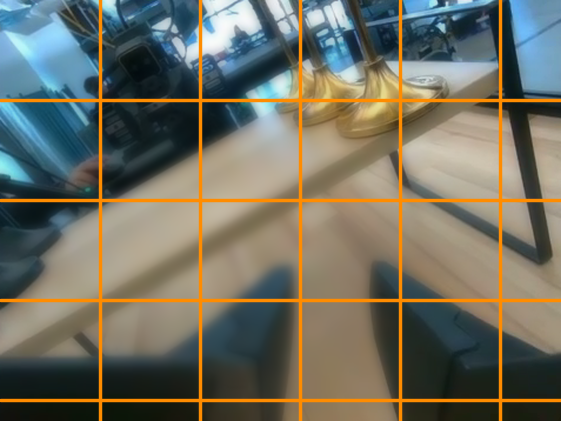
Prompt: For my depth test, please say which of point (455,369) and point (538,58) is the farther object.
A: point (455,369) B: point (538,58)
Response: B

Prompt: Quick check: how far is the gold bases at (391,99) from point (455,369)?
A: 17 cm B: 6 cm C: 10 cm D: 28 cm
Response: A

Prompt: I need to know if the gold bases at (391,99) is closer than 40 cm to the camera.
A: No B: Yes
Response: B

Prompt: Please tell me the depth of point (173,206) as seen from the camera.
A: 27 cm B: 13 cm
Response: A

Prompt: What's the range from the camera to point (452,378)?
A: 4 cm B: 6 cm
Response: B

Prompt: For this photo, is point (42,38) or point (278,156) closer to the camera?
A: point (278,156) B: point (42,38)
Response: A

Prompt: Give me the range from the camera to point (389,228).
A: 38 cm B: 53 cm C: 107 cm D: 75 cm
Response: A

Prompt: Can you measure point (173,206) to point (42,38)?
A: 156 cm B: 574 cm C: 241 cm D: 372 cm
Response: B

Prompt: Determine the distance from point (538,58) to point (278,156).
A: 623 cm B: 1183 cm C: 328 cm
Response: C

